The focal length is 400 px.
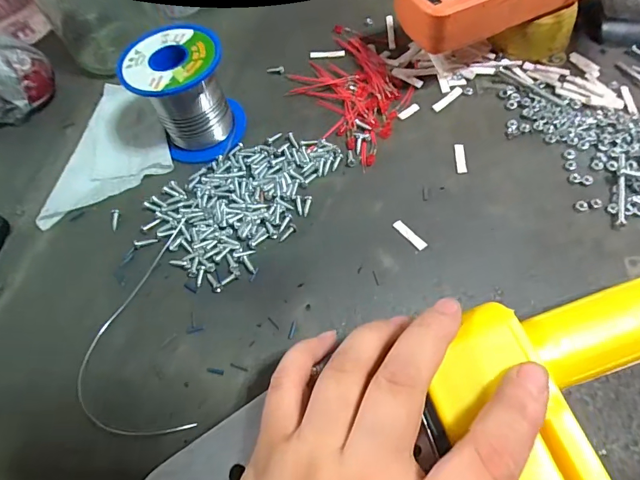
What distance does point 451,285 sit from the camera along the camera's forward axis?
23.4cm

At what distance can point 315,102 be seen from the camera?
31.0 cm

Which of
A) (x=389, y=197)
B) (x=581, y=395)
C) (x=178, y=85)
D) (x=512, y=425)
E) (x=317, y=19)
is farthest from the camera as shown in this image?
(x=317, y=19)

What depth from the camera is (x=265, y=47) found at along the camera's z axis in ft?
1.145

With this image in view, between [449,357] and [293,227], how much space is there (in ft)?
0.421

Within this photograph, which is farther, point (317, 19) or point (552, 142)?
point (317, 19)

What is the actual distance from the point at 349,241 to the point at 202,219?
0.097 metres

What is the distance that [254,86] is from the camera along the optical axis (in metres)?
0.323

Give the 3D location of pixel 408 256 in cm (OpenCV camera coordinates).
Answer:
(5.4, 1.0, 24.4)

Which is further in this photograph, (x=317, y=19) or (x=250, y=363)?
(x=317, y=19)

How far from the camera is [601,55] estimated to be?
0.318m

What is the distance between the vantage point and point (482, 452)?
0.427 ft

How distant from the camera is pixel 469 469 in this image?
0.425 feet

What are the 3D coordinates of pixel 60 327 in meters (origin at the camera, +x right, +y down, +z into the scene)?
(-0.158, 0.053, 0.243)

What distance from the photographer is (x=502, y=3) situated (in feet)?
0.855

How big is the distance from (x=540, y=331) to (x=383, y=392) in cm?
8.3

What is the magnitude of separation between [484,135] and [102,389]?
289 mm

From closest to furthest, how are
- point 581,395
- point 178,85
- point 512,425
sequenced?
point 512,425 → point 581,395 → point 178,85

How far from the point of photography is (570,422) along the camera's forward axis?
15.1 centimetres

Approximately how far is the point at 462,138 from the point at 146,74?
0.215m

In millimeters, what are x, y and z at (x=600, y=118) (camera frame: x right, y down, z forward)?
(197, -85, 282)

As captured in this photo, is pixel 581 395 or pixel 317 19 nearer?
pixel 581 395

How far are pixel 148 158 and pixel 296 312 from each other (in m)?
0.159
